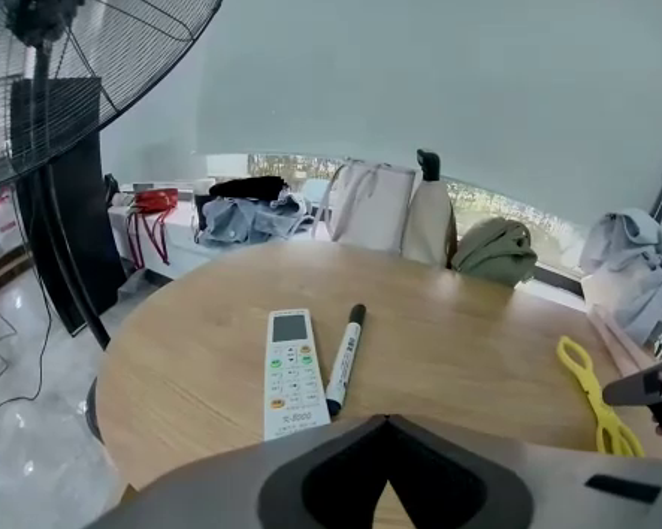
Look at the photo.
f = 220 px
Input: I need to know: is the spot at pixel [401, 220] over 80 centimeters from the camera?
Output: No
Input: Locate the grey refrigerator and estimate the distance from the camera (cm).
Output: Not in view
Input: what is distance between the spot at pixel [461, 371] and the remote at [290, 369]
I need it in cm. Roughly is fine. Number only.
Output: 17
